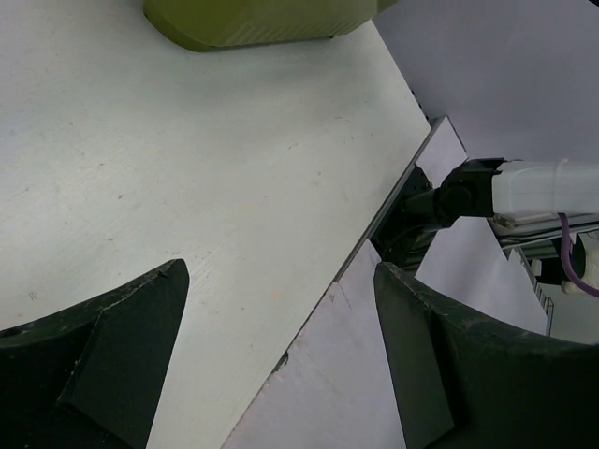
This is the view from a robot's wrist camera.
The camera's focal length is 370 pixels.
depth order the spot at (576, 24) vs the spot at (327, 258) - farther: The spot at (576, 24).
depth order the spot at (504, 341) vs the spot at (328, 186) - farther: The spot at (328, 186).
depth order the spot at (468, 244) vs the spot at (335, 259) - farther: The spot at (468, 244).
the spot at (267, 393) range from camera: 37 cm.
